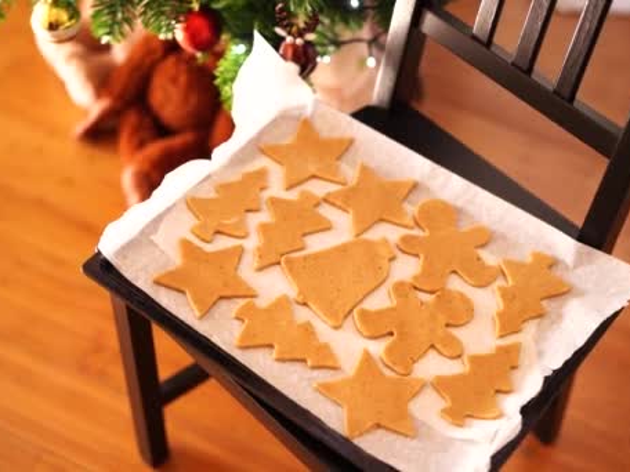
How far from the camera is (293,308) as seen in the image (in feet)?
2.95

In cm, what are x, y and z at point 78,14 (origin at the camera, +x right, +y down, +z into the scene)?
(-30, -28, 123)

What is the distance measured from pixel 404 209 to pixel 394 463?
0.28 m

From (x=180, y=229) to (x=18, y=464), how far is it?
0.51 m

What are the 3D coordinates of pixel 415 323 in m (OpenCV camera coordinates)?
(0.09, 0.08, 0.89)

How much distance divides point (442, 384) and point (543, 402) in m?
0.10

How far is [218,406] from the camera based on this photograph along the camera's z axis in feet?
4.33

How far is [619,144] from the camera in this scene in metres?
0.89

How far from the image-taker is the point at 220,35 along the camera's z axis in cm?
123

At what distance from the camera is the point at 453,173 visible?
3.35ft

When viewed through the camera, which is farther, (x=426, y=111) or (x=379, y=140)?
(x=426, y=111)

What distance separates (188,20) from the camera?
3.97ft

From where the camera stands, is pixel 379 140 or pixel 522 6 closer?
pixel 379 140

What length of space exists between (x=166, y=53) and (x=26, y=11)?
409mm

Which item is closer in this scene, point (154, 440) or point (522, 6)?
point (154, 440)

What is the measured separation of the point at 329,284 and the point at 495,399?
0.19 m

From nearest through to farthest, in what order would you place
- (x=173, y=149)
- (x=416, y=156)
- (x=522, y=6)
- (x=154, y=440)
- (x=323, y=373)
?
(x=323, y=373) < (x=416, y=156) < (x=154, y=440) < (x=173, y=149) < (x=522, y=6)

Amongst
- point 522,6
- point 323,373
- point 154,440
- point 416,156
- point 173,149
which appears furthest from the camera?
point 522,6

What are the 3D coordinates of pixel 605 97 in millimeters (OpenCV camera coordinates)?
(514, -245, 1688)

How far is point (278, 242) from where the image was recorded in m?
0.93

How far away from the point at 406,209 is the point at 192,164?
0.22m

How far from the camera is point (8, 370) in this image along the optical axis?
1328 millimetres

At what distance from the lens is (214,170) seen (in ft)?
3.21
